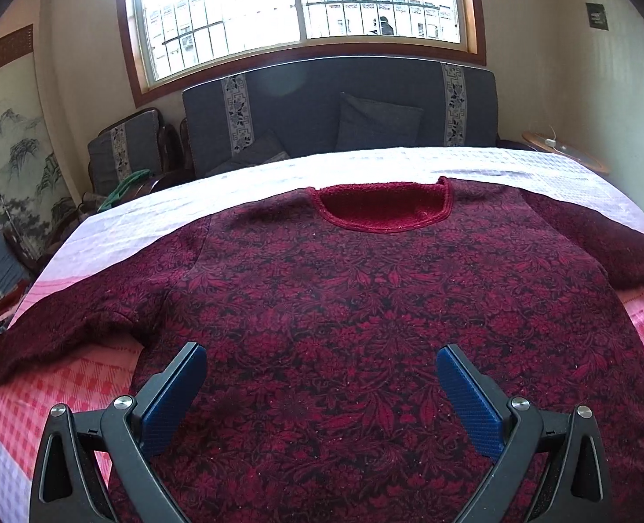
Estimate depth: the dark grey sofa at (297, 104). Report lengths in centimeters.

101.8 cm

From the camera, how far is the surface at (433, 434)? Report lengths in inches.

4.2 in

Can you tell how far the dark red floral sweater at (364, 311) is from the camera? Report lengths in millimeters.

179 mm

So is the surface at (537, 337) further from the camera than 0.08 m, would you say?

Yep

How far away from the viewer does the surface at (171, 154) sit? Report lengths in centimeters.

115.6 cm

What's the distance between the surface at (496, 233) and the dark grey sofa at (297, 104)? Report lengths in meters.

1.053 m

